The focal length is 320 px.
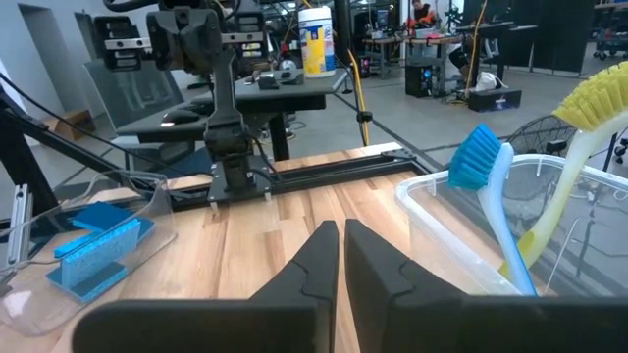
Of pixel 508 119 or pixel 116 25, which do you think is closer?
pixel 116 25

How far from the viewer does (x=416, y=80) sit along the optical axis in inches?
188.11

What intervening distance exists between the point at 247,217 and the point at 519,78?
5.90m

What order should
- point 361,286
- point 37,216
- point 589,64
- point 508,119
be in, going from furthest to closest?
point 589,64 > point 508,119 > point 37,216 > point 361,286

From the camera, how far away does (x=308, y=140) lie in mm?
3581

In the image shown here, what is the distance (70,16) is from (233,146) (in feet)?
19.93

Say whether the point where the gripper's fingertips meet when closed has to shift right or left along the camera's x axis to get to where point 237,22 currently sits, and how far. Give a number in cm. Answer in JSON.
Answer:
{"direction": "left", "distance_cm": 9.7}

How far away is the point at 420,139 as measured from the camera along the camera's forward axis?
10.570ft

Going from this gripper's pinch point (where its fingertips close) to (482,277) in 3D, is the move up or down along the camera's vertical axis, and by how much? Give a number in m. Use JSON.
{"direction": "down", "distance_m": 0.044}

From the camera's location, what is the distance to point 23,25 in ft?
14.75

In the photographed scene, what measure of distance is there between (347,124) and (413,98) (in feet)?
4.62

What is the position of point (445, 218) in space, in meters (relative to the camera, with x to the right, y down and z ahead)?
(0.143, 0.042, 0.336)

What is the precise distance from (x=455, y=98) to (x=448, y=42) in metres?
0.80

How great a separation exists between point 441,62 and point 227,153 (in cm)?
466.9

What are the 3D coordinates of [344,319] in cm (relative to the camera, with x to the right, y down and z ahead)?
(3.8, 15.7, 35.3)

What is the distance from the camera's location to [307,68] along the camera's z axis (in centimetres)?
107.5

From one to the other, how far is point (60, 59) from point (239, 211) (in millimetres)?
6071

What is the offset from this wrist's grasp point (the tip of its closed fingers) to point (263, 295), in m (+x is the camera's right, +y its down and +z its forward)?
(-0.019, 0.003, -0.051)

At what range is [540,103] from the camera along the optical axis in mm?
3787

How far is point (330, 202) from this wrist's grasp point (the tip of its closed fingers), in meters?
0.49

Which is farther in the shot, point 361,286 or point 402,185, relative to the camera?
point 402,185

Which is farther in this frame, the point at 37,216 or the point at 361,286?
the point at 37,216

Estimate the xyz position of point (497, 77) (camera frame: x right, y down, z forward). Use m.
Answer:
(2.330, -1.260, 3.945)

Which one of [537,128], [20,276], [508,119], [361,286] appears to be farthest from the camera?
[508,119]

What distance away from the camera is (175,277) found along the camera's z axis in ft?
1.48

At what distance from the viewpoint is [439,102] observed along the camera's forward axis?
442.7 cm

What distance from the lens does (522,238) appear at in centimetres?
32.9
